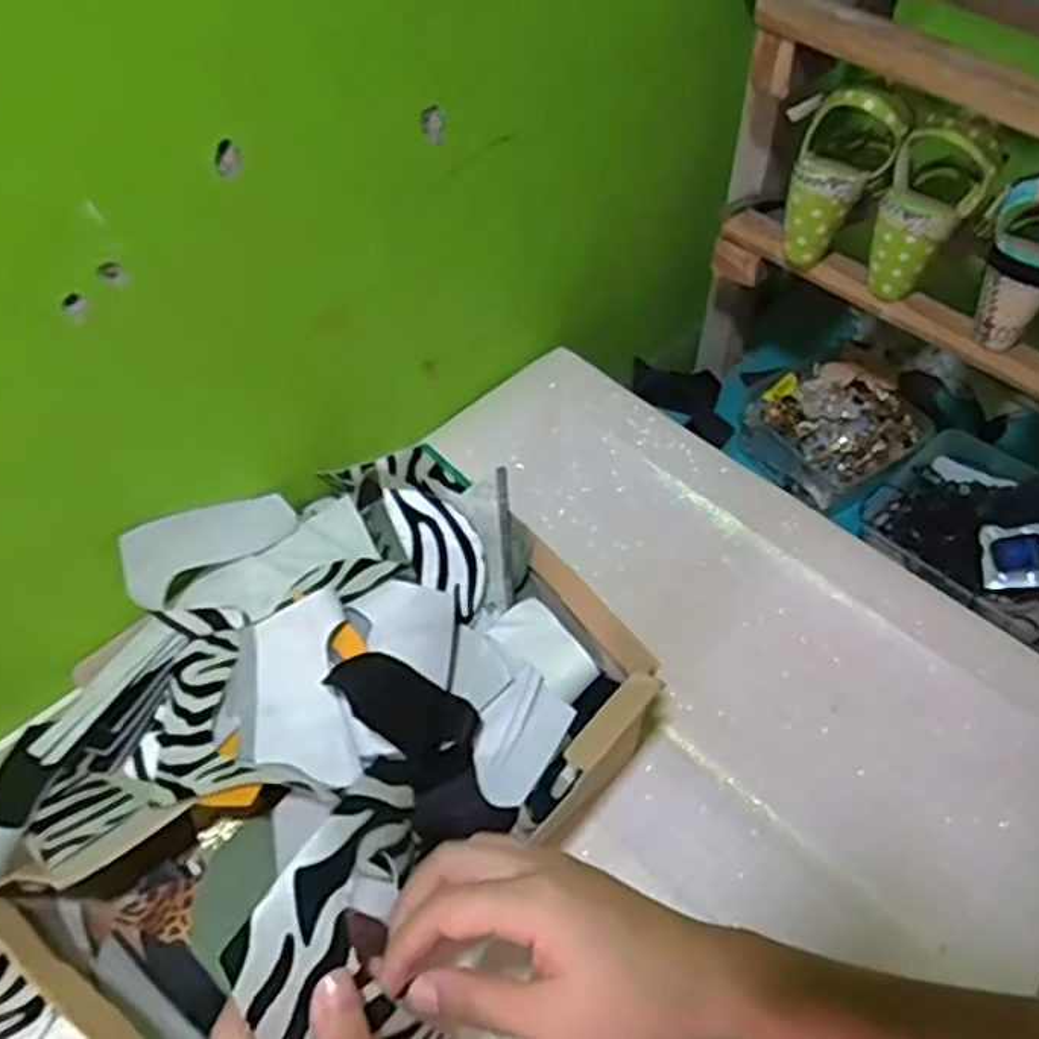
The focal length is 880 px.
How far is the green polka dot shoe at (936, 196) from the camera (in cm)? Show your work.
Edges: (966, 114), (892, 301)
Physical size across the view ≈ 16.7 cm
Apparent size = √((966 - 892)² + (301 - 114)²) = 201 px
Distance from the camera = focal length × physical size / apparent size = 880 × 16.7 / 201 = 73.1 cm
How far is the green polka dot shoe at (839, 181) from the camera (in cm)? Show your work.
Edges: (880, 88), (791, 270)
Physical size across the view ≈ 17.4 cm
Apparent size = √((880 - 791)² + (270 - 88)²) = 203 px
Distance from the camera = focal length × physical size / apparent size = 880 × 17.4 / 203 = 75.4 cm
